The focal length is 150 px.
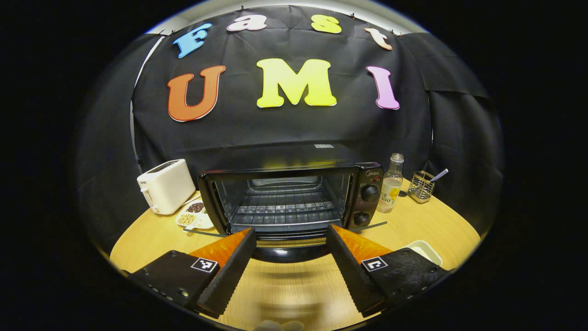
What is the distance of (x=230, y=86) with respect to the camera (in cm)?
53.2

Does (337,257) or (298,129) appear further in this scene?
(298,129)

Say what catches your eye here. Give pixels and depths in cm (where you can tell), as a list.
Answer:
- lowered oven door (286, 248)
- white divided dish (193, 216): 36.1 cm
- small wire holder (421, 186)
- white toaster (166, 186)
- clear glass bottle (390, 186)

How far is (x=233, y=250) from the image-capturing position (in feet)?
0.310

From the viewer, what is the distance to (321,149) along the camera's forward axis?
0.366m

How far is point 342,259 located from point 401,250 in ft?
0.159

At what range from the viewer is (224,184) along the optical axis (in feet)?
0.949

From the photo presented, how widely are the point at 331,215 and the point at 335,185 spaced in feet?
0.275

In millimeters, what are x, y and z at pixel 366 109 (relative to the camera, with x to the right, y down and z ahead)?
(362, -328, 602)

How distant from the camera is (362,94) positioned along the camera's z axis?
22.68 inches

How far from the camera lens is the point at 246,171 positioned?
232 millimetres

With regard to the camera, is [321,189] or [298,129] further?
[298,129]

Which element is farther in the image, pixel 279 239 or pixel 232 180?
pixel 279 239

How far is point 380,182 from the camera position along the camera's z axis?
0.246m

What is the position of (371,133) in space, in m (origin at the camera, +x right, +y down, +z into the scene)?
(0.391, -0.199, 0.639)

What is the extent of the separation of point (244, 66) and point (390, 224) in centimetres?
91.4

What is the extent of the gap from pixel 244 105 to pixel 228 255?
0.638 metres

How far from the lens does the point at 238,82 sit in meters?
0.533
